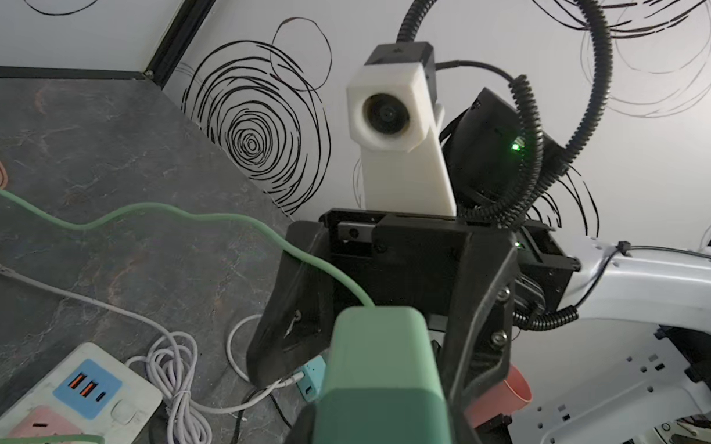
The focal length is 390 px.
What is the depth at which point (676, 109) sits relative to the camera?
56.5 centimetres

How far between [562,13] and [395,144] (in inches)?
22.05

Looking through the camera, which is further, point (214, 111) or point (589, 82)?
point (214, 111)

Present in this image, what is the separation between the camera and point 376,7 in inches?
25.21

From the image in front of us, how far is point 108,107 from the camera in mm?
595

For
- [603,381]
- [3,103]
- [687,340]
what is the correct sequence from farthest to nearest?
[3,103] > [603,381] > [687,340]

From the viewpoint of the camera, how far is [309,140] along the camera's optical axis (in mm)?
743

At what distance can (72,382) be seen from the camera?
12.64 inches

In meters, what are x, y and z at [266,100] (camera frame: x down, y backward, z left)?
(-0.218, -0.743, 0.166)

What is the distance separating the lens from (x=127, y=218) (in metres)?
0.49

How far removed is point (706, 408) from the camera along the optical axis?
349 mm

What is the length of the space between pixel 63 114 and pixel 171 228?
198 mm

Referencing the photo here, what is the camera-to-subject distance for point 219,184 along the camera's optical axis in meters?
0.66

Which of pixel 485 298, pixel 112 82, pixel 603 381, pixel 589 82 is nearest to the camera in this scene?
pixel 485 298

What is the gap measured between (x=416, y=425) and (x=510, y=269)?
0.357ft

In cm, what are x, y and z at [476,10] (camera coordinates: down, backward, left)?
(-32.2, -59.9, -19.6)

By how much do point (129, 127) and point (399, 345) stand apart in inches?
24.61

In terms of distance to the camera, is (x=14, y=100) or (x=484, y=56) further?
(x=484, y=56)

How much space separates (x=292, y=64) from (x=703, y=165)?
70.8 centimetres

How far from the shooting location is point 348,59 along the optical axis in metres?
0.68

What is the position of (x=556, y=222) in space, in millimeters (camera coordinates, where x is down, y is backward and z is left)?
(-1, -665, -356)

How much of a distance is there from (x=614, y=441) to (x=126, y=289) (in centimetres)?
52.7
